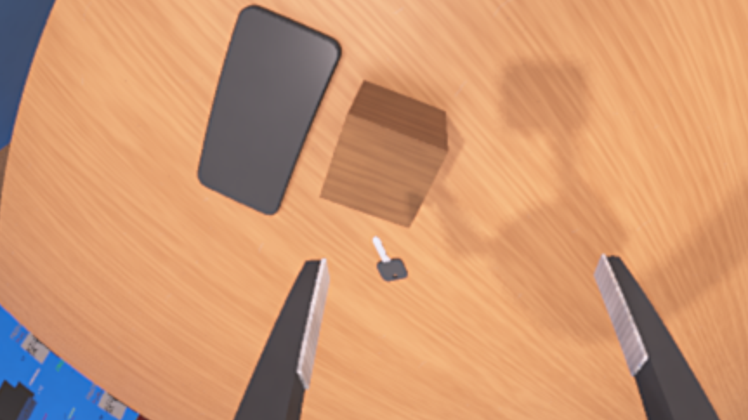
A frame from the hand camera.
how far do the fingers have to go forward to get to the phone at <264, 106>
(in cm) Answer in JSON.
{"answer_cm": 15.3}

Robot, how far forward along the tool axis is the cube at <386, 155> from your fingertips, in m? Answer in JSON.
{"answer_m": 0.102}

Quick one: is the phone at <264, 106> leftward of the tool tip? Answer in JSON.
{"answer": true}

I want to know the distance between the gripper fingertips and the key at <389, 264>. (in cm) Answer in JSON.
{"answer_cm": 21.7}

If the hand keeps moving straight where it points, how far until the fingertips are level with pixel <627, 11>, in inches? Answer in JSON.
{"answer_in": 6.2}

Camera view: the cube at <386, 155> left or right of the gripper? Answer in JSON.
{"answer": "left"}

